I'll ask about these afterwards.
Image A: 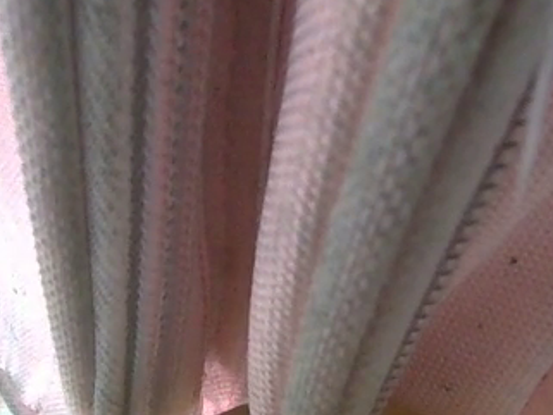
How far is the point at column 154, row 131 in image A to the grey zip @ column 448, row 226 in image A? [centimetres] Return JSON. {"result_cm": 2.9}
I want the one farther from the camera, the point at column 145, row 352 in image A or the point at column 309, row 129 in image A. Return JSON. {"result": "point at column 145, row 352 in image A"}
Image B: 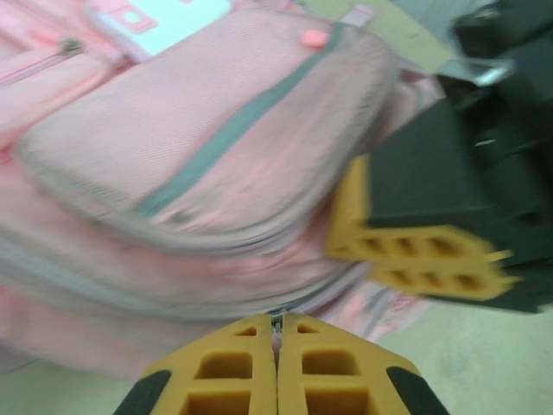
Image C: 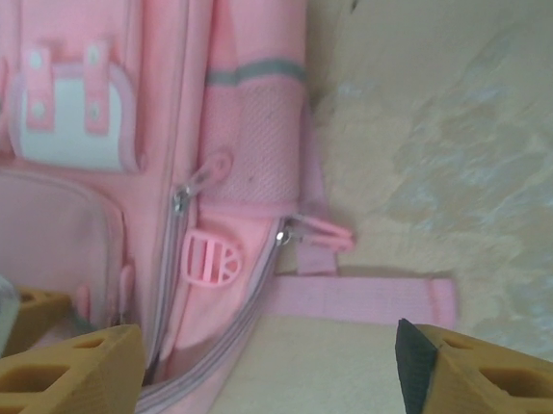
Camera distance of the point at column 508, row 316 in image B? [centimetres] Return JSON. {"result_cm": 27.2}
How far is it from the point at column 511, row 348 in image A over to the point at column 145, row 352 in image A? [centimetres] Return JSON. {"result_cm": 4.8}
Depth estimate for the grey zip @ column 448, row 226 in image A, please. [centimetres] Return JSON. {"result_cm": 5.7}
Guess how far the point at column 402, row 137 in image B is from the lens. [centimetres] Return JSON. {"result_cm": 11.8}
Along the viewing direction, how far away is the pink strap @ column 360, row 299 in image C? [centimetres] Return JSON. {"result_cm": 22.7}
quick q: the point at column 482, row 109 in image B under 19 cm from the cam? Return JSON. {"result": true}
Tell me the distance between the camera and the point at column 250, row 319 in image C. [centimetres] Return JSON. {"result_cm": 23.4}
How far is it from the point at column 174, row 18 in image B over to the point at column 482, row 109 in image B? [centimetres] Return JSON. {"result_cm": 24.0}
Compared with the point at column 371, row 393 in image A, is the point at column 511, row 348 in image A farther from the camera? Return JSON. {"result": true}
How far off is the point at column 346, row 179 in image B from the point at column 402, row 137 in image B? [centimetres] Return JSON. {"result_cm": 2.5}
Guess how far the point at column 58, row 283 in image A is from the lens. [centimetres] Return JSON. {"result_cm": 7.2}
